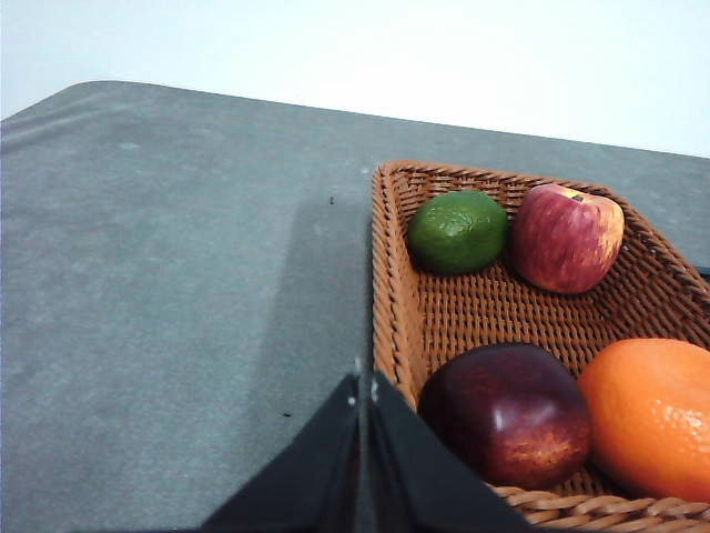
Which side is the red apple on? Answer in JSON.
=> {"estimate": "right"}
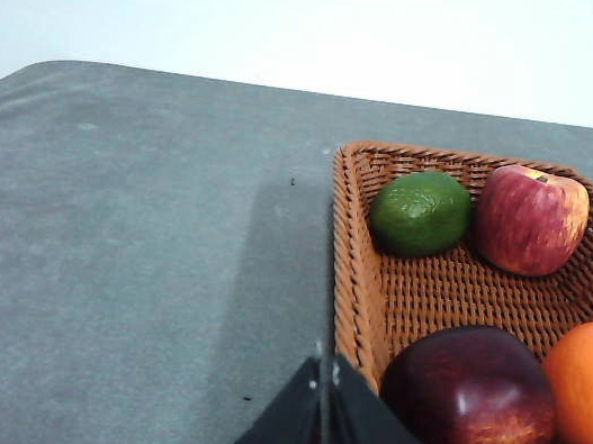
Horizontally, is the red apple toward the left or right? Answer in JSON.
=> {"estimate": "right"}
